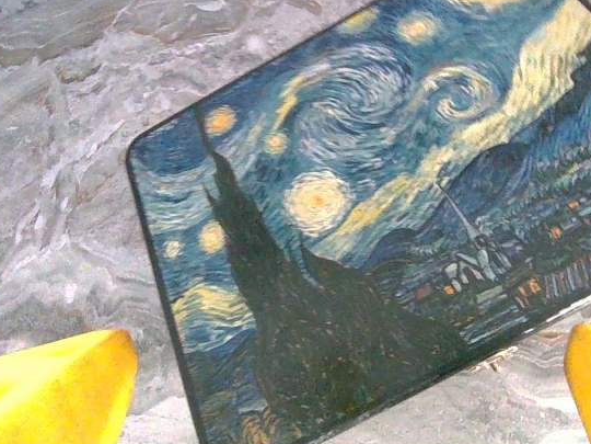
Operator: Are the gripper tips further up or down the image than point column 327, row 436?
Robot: up
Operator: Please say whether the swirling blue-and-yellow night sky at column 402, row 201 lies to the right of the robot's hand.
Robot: yes
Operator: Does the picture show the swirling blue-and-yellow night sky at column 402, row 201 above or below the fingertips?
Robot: above
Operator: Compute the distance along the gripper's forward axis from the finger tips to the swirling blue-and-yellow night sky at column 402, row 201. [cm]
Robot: 9.9 cm
